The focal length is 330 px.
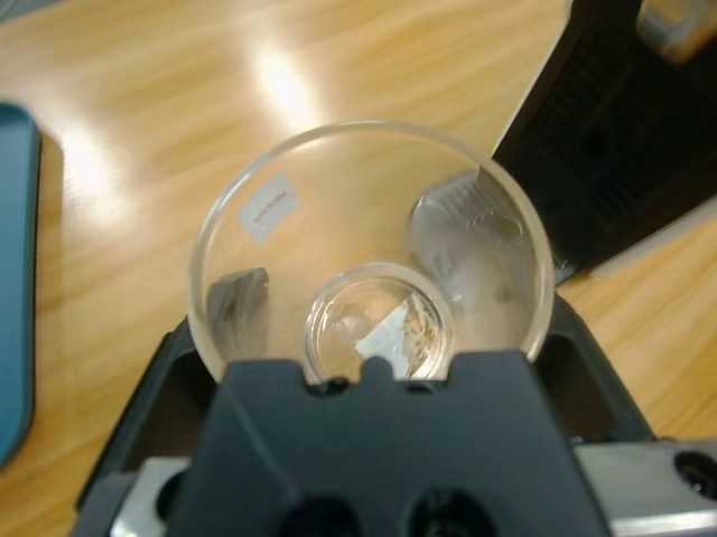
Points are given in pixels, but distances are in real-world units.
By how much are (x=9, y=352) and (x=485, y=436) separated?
0.239 metres

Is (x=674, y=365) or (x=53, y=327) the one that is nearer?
(x=53, y=327)

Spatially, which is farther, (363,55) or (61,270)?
(363,55)

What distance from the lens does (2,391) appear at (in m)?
0.164

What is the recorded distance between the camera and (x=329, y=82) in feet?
0.833

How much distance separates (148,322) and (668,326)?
0.315 metres

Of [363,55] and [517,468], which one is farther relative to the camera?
[363,55]

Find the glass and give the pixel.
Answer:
(371, 253)

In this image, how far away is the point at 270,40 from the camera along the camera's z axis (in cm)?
26.3

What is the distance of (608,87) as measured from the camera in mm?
128

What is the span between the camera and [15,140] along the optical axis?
0.692 ft

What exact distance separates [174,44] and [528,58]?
11.39 inches

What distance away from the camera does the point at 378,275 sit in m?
0.138

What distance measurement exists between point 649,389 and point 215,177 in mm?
299

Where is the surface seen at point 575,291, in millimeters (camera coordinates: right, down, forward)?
(134, 1, 213)

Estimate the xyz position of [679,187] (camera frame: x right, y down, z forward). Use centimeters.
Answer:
(12.2, -4.0, 12.7)

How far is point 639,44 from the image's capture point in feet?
0.365

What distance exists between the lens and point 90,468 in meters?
0.159
